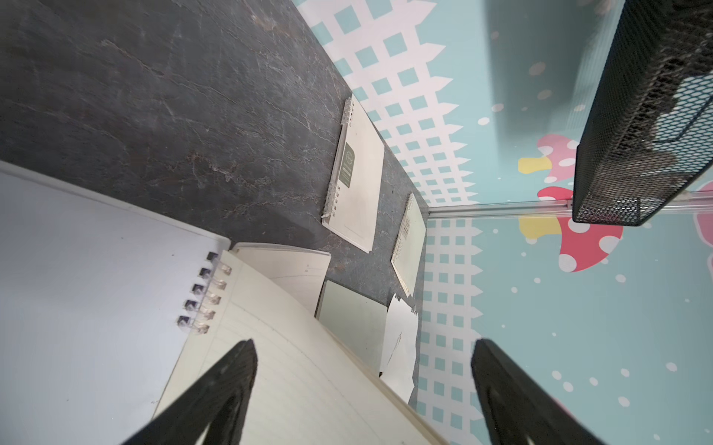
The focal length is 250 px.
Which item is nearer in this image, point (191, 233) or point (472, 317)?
point (191, 233)

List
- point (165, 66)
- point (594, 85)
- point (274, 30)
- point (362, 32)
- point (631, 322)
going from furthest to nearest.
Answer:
point (631, 322), point (594, 85), point (362, 32), point (274, 30), point (165, 66)

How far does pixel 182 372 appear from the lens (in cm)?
19.3

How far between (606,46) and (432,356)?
75.9 cm

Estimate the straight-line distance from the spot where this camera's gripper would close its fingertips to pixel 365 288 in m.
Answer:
0.36

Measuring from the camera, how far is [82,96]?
0.503 ft

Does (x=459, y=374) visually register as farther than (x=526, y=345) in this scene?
Yes

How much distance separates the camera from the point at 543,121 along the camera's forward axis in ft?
1.57

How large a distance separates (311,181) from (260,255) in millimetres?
118

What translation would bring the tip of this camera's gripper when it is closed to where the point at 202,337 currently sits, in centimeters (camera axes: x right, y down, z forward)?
(-12.7, 4.1, 10.6)

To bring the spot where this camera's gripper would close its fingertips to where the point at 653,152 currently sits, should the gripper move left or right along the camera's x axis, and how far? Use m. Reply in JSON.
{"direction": "right", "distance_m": 0.312}

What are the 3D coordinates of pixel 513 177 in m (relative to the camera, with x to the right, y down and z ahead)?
(0.403, -0.096, 0.656)

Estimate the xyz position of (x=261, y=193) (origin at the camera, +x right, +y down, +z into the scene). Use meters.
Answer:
(-0.104, -0.023, 0.266)

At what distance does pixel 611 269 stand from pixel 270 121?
0.85 metres

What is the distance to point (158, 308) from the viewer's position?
0.18m

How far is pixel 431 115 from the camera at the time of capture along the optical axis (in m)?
0.51

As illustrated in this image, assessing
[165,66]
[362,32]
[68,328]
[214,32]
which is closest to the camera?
[68,328]

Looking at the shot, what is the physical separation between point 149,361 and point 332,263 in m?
0.23

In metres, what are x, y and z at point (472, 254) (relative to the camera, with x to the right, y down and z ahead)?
(0.364, 0.115, 0.806)

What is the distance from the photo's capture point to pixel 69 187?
148mm

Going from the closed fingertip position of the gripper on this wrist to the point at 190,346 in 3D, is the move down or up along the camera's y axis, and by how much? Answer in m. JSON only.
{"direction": "down", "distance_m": 0.047}

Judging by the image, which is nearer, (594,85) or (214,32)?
(214,32)

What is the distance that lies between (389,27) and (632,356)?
2.713 feet

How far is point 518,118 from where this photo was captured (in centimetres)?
48.0

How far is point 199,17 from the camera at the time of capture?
0.709 feet

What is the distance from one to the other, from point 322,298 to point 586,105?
538mm

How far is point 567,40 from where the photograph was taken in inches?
13.63
